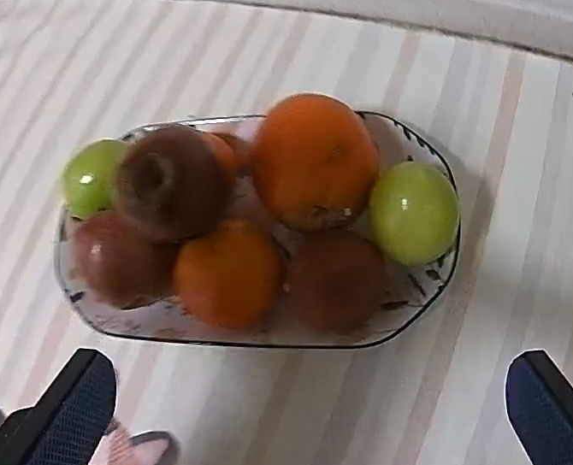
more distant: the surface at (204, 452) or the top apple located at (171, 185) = surface at (204, 452)
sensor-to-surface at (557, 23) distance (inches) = 13
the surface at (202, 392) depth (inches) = 13
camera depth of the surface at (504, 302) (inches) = 12
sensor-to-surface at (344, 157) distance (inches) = 11
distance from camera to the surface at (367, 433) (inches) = 12
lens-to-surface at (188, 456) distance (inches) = 12
